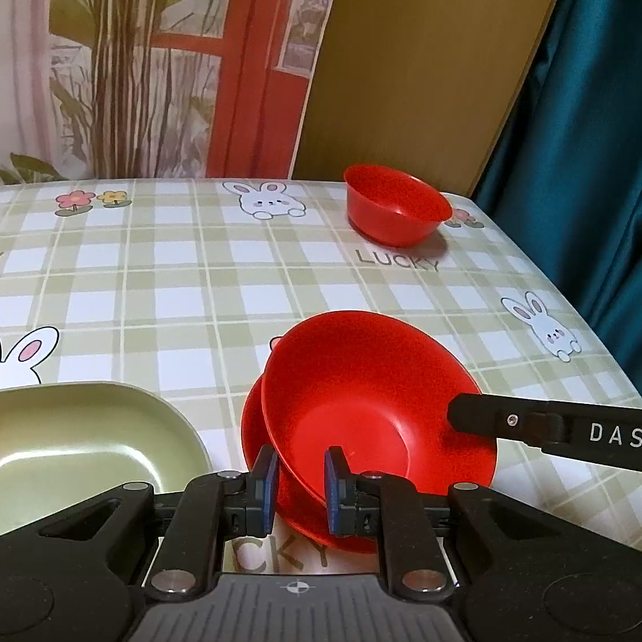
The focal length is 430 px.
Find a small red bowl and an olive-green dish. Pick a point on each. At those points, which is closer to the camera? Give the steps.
Small red bowl: pixel (412, 204), depth ≈ 40.0 cm
Olive-green dish: pixel (16, 456), depth ≈ 15.4 cm
Compare the depths: 15.4 < 40.0
Closer to the camera: olive-green dish
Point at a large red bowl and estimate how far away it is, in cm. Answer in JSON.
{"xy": [362, 381], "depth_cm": 20.2}
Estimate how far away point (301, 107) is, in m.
0.407
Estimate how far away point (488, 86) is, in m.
0.429
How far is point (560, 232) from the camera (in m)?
0.483
